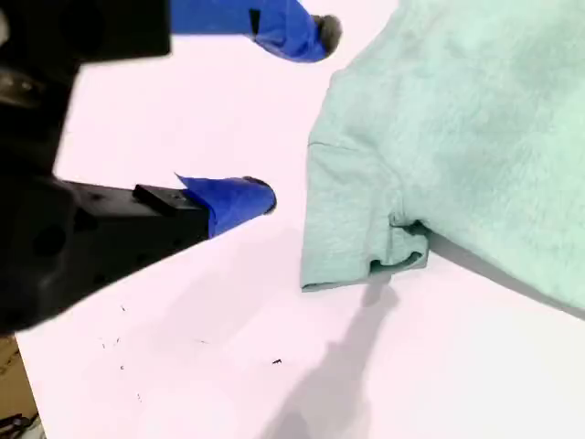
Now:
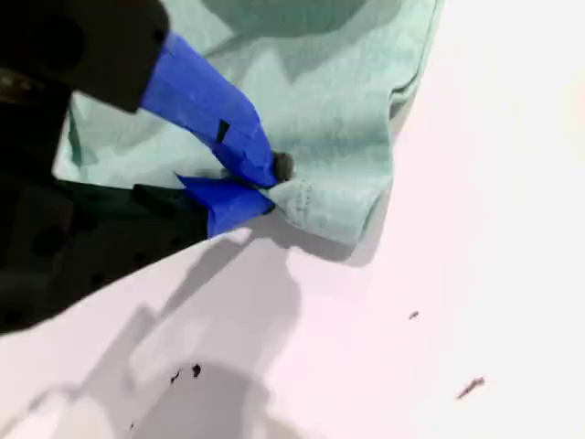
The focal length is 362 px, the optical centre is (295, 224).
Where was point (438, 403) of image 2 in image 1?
out of view
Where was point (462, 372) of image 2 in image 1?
out of view
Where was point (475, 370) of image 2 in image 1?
out of view
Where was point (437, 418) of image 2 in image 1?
out of view
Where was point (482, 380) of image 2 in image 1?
out of view
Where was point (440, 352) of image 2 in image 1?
out of view
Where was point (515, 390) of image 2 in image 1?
out of view
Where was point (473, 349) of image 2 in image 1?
out of view
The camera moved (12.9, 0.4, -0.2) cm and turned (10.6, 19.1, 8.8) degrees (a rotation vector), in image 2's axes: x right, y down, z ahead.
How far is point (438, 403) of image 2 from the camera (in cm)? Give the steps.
In image 1: out of view, so can't triangulate
Depth ≈ 7.1 cm
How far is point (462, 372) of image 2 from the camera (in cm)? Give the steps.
In image 1: out of view, so can't triangulate
Depth ≈ 7.2 cm
